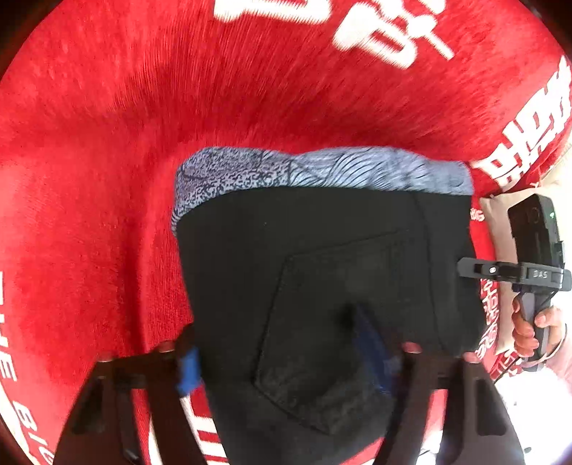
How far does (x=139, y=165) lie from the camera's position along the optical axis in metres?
0.163

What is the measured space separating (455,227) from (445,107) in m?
0.113

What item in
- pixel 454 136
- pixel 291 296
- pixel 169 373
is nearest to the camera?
pixel 169 373

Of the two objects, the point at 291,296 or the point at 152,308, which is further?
the point at 152,308

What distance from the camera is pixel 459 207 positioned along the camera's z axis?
167mm

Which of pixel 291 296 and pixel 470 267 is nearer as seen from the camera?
pixel 291 296

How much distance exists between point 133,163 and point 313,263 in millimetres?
176

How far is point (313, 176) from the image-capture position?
0.371 feet

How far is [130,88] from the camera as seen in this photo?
0.363ft

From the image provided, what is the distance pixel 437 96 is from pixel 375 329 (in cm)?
19.1

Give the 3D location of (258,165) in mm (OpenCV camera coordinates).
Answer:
(-14, -33, 108)

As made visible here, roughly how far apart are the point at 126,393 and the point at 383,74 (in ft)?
0.763

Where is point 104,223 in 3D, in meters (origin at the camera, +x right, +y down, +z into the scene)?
(-0.146, -0.009, 0.137)

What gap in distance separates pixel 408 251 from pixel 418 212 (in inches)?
1.32

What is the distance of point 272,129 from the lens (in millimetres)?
190

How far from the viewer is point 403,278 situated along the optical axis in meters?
0.127

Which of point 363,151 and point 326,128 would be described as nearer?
point 363,151

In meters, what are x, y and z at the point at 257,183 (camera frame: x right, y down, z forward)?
(-0.014, -0.024, 0.105)

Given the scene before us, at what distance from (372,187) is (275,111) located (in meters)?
0.103

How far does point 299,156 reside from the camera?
0.375ft

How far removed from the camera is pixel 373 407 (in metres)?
0.084

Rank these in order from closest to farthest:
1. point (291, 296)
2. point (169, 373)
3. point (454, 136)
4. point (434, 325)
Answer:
1. point (169, 373)
2. point (291, 296)
3. point (434, 325)
4. point (454, 136)

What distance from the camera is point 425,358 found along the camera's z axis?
0.060 m
